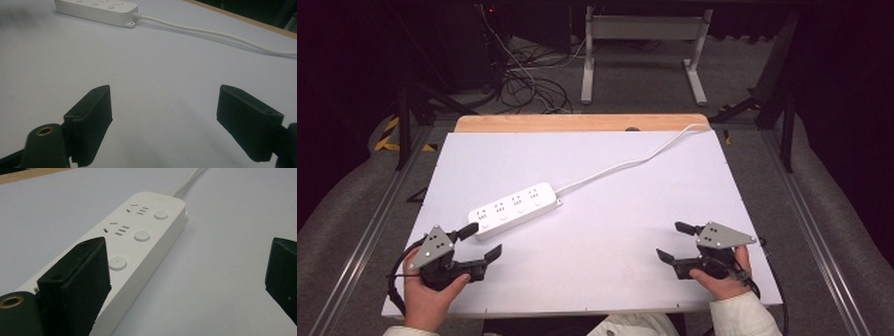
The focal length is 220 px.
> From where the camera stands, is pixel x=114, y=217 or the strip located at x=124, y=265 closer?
strip located at x=124, y=265
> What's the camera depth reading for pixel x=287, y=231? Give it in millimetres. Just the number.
266
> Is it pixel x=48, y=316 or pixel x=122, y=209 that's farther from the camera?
pixel x=122, y=209
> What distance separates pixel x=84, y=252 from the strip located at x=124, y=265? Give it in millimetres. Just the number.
90
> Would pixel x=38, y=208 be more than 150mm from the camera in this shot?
Yes
